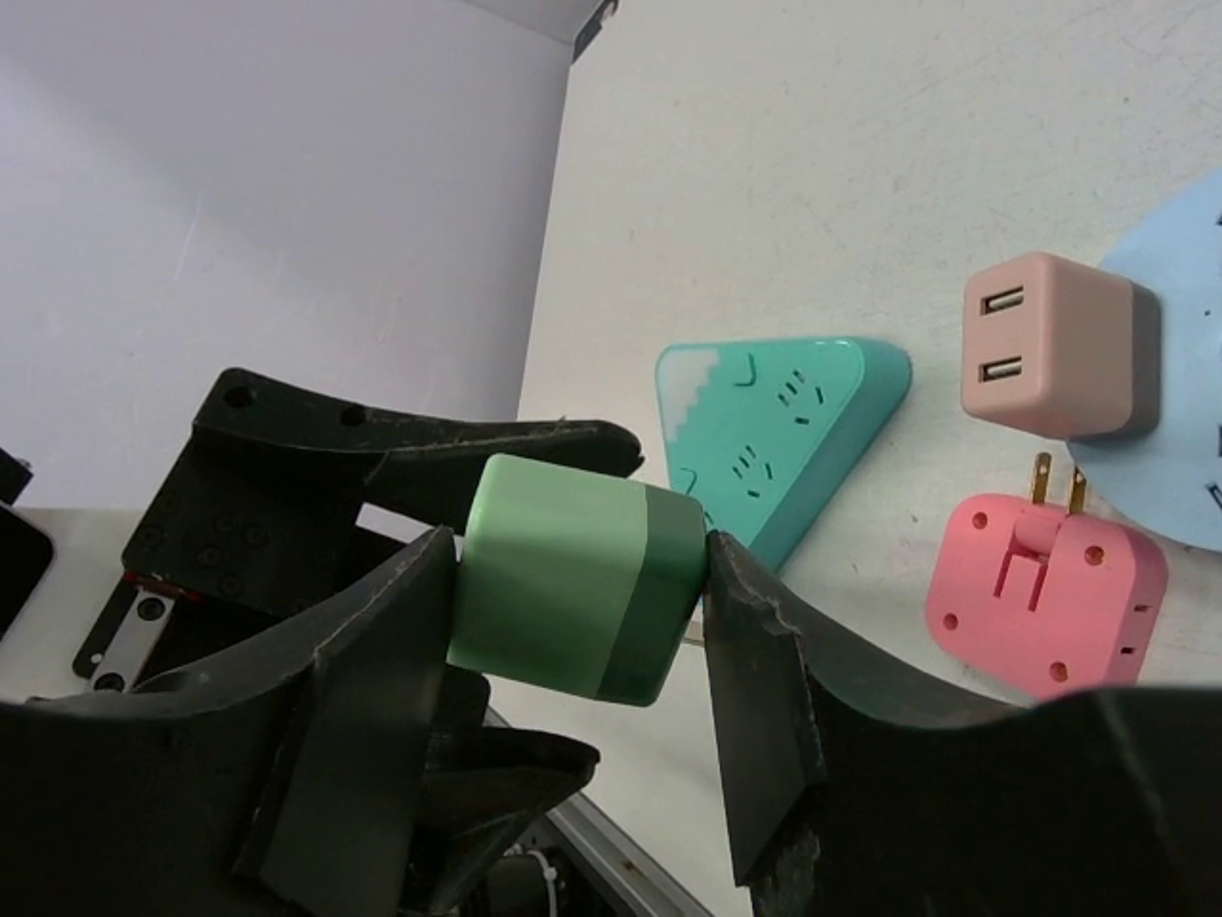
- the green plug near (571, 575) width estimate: 4.2 centimeters
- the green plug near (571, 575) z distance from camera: 13.3 centimeters
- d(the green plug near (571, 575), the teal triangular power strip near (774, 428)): 21.5 centimeters
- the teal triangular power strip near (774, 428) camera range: 32.9 centimeters
